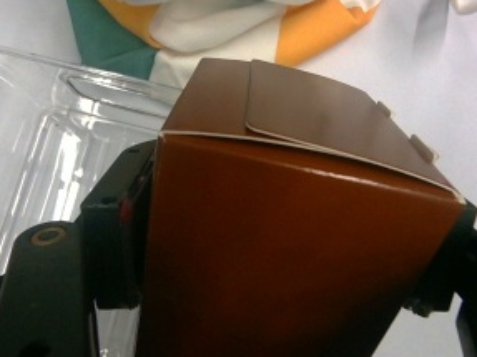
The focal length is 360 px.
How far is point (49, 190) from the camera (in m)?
0.208
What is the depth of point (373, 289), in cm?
7.6
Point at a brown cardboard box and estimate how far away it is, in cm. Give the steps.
Location: (306, 208)
Endpoints: (154, 204), (448, 231)
Apparent span = sqrt((448 - 154)**2 + (231 - 204)**2) = 295 px
Actual span ~ 5.7 cm
Distance from the camera = focal length * actual span / apparent span = 360 * 5.7 / 295 = 7.0 cm
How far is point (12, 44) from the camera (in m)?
0.221
